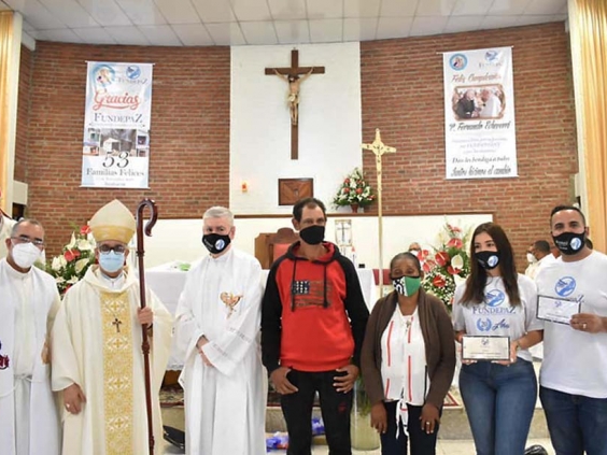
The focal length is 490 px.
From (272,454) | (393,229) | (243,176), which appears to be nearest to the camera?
(272,454)

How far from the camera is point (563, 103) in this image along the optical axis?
7.70 meters

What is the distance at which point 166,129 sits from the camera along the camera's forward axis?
8.49m

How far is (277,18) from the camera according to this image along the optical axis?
7594mm

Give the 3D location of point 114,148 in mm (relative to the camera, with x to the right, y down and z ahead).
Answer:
(-3209, -1336, 8368)

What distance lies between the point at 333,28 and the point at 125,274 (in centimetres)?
636

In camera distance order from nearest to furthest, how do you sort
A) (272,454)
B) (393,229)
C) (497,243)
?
(497,243) < (272,454) < (393,229)

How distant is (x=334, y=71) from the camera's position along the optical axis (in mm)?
8339

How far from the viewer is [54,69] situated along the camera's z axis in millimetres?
8426

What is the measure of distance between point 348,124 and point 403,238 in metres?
2.35

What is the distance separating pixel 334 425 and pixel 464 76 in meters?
7.02

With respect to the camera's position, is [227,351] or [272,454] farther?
[272,454]

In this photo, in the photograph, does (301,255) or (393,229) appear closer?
(301,255)

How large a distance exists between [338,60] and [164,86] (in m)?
3.05

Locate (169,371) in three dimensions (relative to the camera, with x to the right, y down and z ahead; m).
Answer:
(-1.21, 1.30, 4.45)

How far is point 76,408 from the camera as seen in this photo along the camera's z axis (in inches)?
98.0

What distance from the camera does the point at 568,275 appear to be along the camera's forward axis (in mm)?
2259

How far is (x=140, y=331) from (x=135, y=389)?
309 millimetres

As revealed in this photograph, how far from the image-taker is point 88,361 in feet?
8.44

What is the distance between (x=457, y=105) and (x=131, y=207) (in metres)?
5.71

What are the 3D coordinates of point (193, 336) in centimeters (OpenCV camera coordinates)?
(-60, 59, 266)

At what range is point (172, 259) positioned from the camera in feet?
23.3

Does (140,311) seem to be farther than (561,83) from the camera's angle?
No
